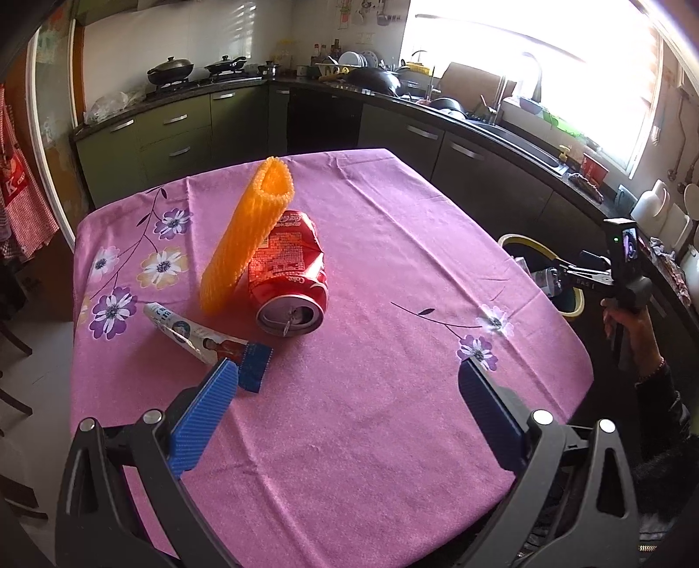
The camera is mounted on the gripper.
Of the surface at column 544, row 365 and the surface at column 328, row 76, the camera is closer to the surface at column 544, row 365.
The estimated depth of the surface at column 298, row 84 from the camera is 44.9 in.
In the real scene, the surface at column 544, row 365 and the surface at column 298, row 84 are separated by 61.7 in, point to point.
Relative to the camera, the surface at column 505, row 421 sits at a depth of 2.6 in.
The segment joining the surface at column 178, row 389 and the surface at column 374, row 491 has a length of 6.8 in.
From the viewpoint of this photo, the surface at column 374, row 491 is 5.9 in away.
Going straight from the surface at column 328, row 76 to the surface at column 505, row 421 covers 60.8 in.
